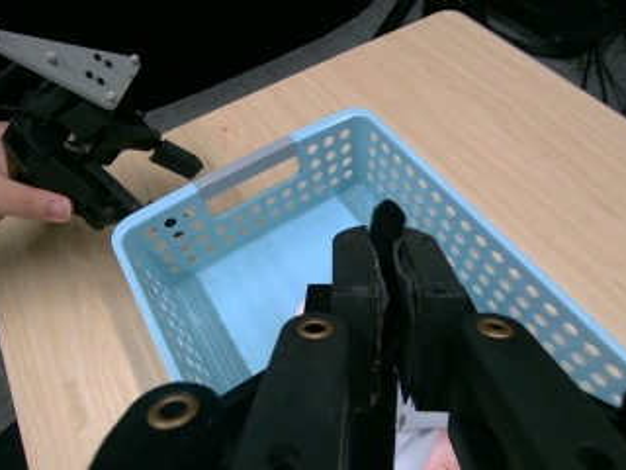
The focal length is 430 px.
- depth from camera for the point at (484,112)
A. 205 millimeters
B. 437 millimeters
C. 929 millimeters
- B
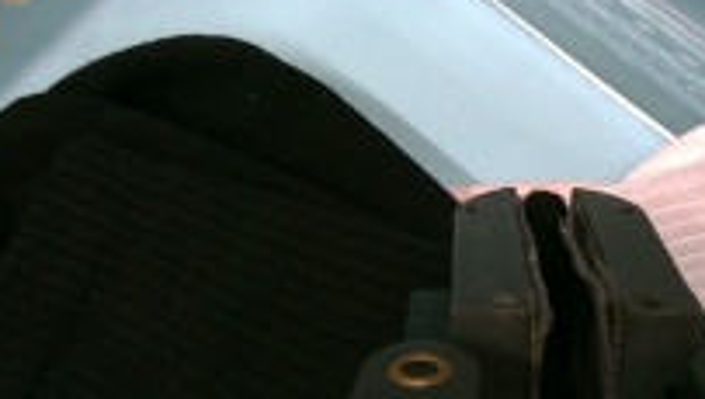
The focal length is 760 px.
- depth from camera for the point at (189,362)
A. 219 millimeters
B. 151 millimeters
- B
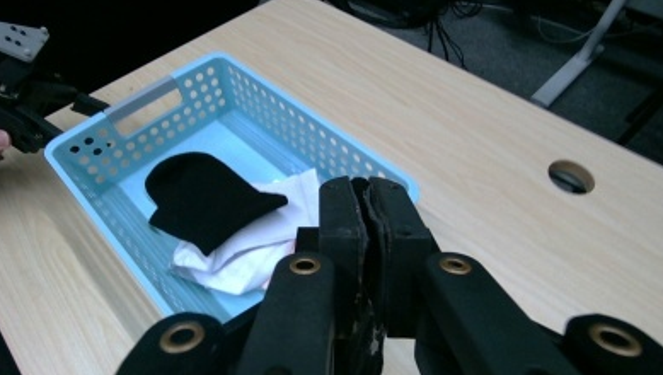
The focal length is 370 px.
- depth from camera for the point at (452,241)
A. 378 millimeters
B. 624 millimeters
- A
